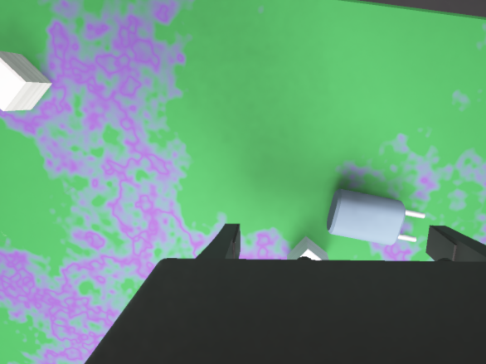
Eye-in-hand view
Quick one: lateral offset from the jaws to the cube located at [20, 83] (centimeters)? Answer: That's 18.4 cm to the left.
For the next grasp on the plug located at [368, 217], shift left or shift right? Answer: Looks like right.
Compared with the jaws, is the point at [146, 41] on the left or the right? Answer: That's left.
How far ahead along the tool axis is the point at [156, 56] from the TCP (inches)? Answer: Something like 4.2 in.
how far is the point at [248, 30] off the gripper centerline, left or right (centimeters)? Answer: For the point at [248, 30]: 4.1 cm to the left.
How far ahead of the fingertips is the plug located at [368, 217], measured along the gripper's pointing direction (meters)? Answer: 0.085 m or so.
